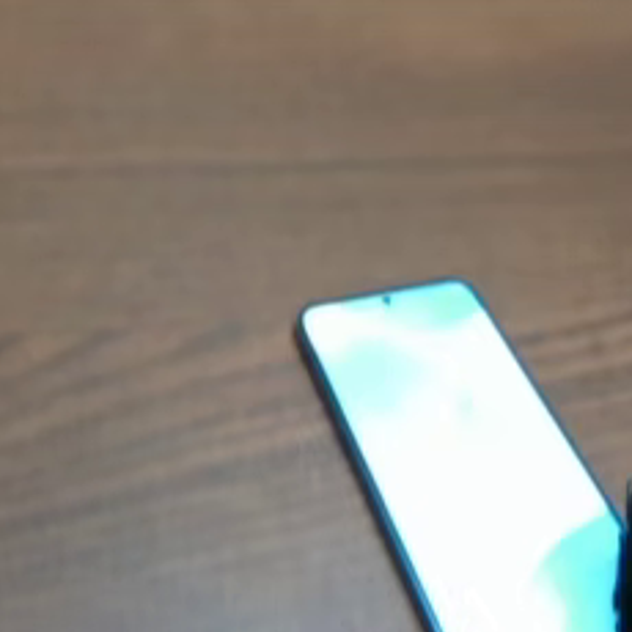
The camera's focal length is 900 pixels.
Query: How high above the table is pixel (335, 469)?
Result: 0.0 cm
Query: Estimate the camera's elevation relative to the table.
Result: 26.9 cm
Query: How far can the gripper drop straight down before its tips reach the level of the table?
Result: 17.9 cm
